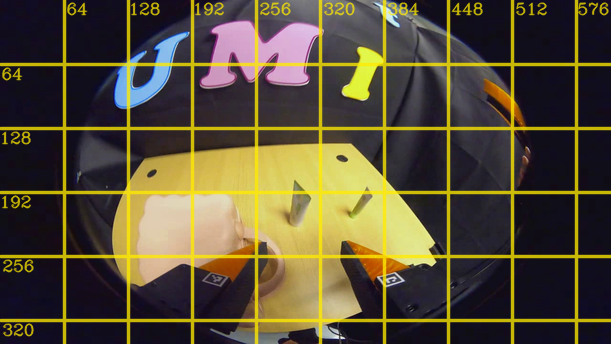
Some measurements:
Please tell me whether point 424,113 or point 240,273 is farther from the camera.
Point 424,113
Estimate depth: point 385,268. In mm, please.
76mm
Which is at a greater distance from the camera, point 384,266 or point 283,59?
Point 283,59
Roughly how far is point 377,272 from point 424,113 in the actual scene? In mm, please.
923mm
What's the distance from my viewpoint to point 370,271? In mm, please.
77mm
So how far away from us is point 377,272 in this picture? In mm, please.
73mm
